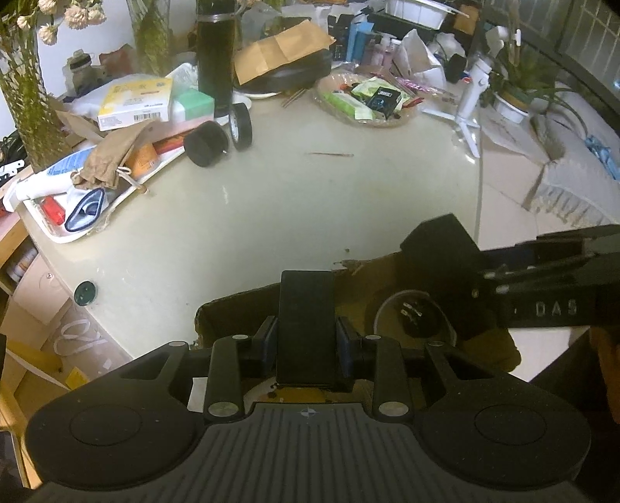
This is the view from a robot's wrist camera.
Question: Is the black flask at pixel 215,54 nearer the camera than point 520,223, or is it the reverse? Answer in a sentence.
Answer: Between the black flask at pixel 215,54 and point 520,223, the one that comes first in depth is the black flask at pixel 215,54.

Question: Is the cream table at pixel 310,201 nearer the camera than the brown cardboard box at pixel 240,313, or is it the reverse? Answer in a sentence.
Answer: Between the cream table at pixel 310,201 and the brown cardboard box at pixel 240,313, the one that comes first in depth is the brown cardboard box.

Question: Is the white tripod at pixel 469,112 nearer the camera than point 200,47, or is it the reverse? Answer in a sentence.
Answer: Between the white tripod at pixel 469,112 and point 200,47, the one that comes first in depth is point 200,47.

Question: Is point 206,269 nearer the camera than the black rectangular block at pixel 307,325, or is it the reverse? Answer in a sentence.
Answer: Between point 206,269 and the black rectangular block at pixel 307,325, the one that comes first in depth is the black rectangular block at pixel 307,325.

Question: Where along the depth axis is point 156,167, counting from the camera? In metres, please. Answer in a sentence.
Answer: The estimated depth of point 156,167 from the camera is 0.345 metres.

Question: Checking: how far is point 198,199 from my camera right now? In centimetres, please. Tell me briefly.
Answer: From the lens, point 198,199 is about 35.0 centimetres away.

